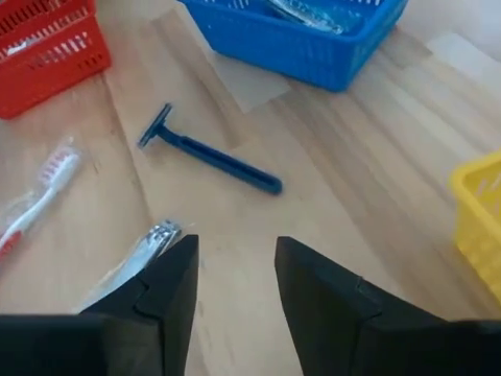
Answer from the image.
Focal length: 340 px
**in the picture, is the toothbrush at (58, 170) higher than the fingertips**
Yes.

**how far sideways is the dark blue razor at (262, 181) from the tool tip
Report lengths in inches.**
About 0.8 in to the right, I think.

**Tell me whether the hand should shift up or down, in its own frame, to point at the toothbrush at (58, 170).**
It's down in the gripper's frame.

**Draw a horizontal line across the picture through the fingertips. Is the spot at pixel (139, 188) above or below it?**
In the picture, the spot at pixel (139, 188) is above the fingertips.

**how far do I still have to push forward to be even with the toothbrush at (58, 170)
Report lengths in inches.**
It's 6.1 in.

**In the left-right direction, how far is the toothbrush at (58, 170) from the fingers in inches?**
Should be 5.2 in to the left.

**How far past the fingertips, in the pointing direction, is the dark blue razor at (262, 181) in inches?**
4.3 in more.

